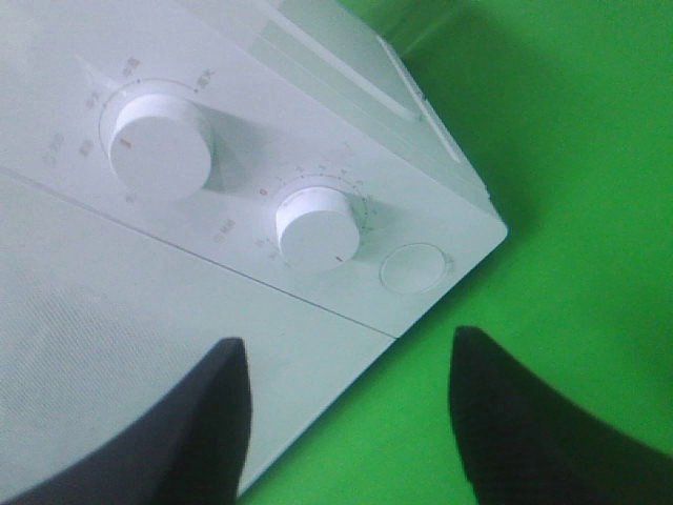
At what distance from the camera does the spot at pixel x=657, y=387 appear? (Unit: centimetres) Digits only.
20.0
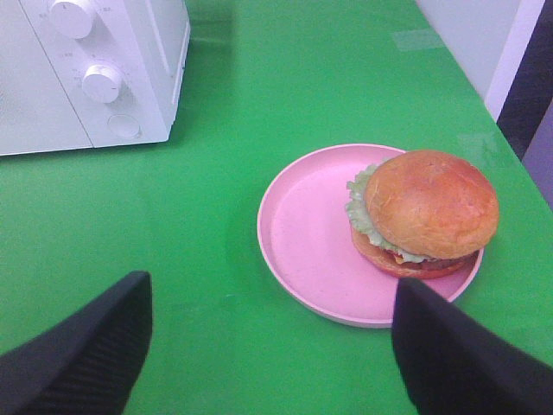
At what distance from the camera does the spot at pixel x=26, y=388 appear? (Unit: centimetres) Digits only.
6.3
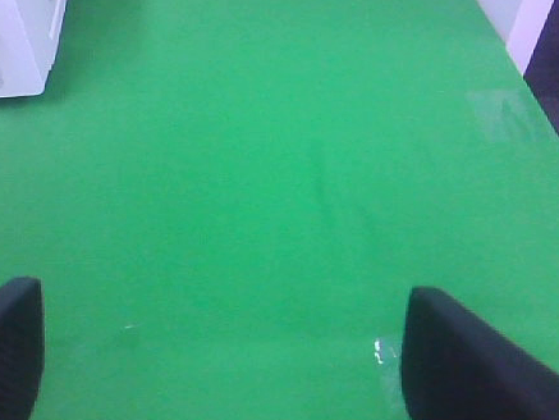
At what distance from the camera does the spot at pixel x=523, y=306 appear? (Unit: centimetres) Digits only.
41.0
